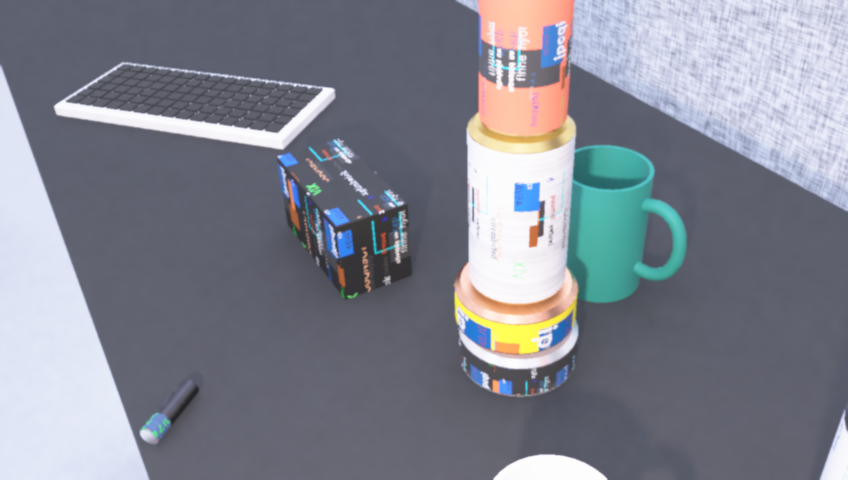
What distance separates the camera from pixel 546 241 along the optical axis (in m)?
0.53

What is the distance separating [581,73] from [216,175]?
1.506ft

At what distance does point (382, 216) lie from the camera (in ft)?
2.15

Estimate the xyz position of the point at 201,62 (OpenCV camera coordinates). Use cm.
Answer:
(-29.3, -23.4, 109.8)

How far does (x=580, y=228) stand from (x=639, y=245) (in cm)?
5.2

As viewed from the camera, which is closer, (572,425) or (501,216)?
(501,216)

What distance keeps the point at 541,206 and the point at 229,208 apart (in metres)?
0.39

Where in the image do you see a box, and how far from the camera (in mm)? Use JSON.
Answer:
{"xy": [346, 217], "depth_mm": 648}

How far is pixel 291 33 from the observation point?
1170mm

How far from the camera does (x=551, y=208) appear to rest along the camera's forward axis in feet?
1.69

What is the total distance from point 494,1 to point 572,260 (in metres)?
0.26

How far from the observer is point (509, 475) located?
1.401 ft

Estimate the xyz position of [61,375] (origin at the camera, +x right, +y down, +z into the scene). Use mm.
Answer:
(-716, 268, 1649)

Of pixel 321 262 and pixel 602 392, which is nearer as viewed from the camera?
pixel 602 392

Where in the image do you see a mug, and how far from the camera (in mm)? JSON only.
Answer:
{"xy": [615, 223], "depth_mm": 621}

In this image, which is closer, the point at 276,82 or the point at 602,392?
the point at 602,392

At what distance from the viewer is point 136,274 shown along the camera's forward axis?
0.72m

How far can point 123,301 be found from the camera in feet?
2.27

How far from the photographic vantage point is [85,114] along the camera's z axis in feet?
3.17
